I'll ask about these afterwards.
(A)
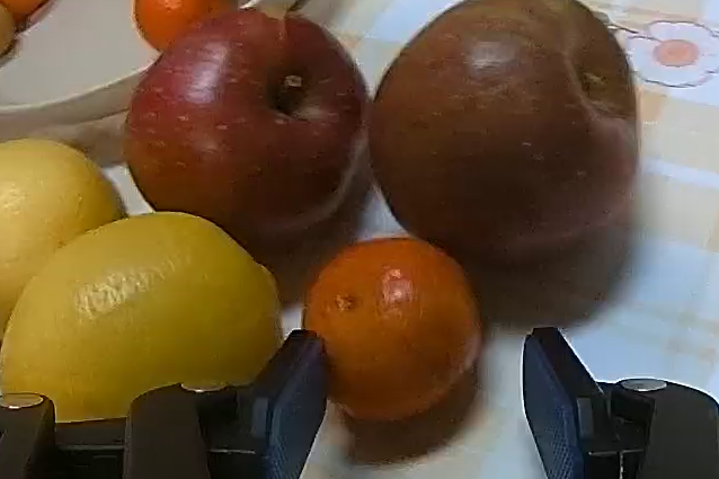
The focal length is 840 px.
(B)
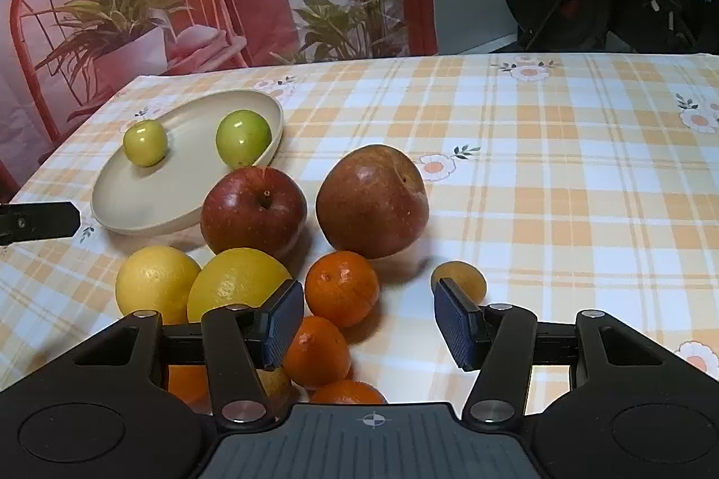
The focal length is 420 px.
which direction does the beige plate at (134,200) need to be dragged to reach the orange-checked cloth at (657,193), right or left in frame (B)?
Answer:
Right.
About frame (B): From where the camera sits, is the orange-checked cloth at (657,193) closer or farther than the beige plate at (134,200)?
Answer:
Closer.
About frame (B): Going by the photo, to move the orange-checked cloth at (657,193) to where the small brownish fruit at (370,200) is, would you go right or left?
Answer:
Left.
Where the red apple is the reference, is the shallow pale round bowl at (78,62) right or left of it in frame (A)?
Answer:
Left.
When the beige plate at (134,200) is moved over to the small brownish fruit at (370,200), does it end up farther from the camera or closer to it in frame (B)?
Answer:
Closer.
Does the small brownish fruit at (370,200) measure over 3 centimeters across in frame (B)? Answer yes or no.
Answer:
Yes.
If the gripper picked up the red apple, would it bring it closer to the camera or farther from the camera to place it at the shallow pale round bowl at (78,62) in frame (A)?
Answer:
Farther.
